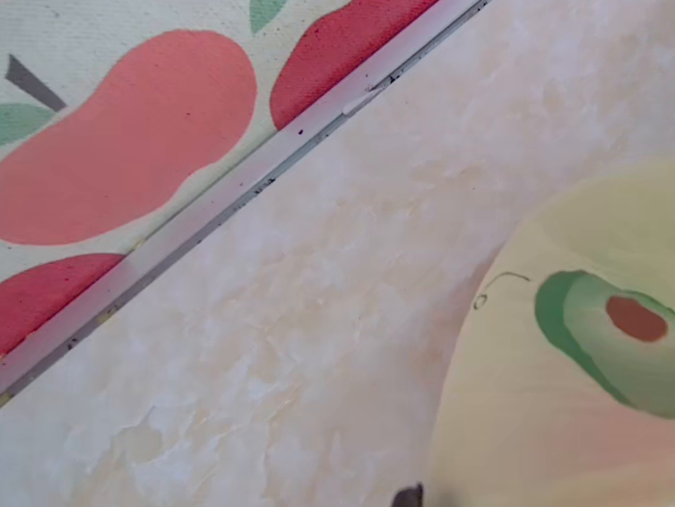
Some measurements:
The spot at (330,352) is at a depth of forty-two centimetres.
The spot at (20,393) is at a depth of forty-nine centimetres.
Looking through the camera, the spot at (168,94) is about thirty-nine centimetres away.
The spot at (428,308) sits forty centimetres from the camera.
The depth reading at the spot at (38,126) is thirty-six centimetres.
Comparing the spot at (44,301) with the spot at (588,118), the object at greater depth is the spot at (44,301).
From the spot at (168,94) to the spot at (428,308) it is twenty-one centimetres.
